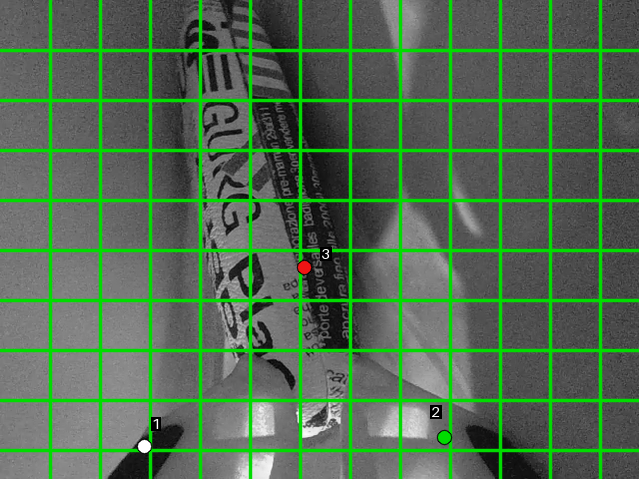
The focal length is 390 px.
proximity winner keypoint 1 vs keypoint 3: keypoint 1
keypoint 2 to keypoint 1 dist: 46mm
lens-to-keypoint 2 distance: 61mm
